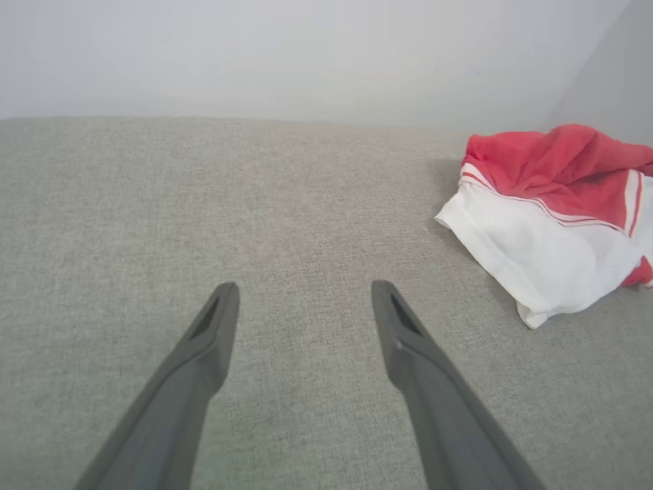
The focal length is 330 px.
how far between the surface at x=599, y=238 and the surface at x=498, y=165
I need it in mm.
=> approximately 99 millimeters
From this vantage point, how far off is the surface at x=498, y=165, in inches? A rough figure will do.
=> approximately 12 inches
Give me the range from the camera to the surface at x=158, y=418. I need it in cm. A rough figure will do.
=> approximately 6 centimeters
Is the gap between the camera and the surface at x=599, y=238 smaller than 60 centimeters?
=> yep
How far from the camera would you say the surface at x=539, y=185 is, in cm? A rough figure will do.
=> approximately 30 centimeters
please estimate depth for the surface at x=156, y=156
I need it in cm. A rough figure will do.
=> approximately 29 centimeters
